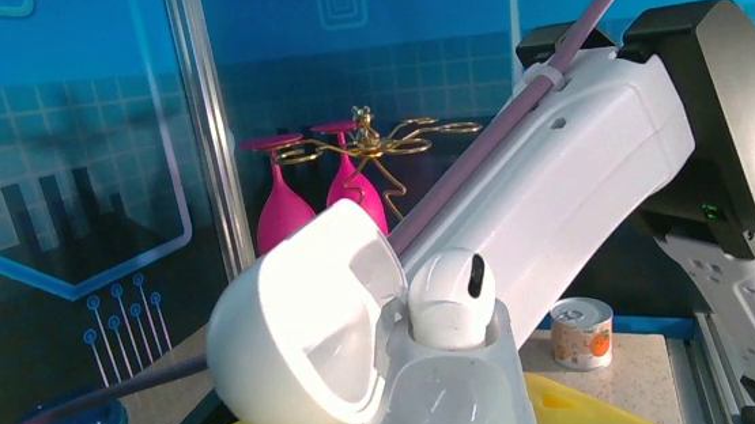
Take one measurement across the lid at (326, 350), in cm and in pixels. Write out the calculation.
Physical size ~ 2.1 cm
Endpoints: (260, 259), (372, 412)
Apparent size = sqrt((372 - 260)**2 + (412 - 259)**2) = 190 px
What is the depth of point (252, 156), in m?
0.869
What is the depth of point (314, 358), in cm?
5.6
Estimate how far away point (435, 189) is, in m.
0.200
